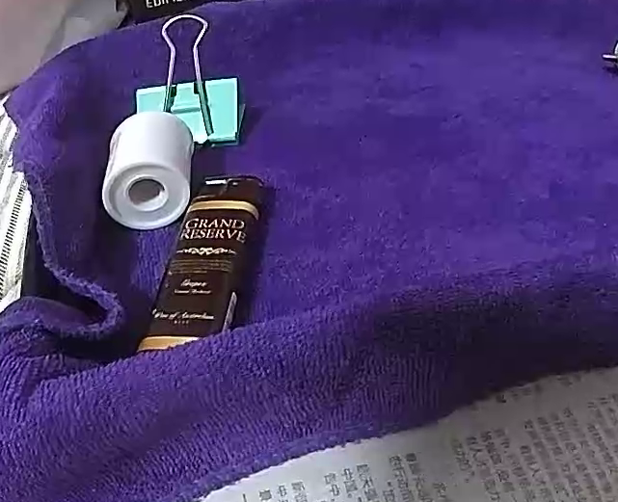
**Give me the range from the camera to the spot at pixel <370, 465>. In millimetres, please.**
133 mm

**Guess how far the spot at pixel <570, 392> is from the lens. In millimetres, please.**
143 mm

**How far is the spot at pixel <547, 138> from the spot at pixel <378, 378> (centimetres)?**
15.0 cm

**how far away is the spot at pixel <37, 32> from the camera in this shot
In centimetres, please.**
30.5 cm

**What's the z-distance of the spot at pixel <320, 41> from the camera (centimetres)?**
27.7 cm

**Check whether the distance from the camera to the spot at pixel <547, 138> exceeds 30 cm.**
nope

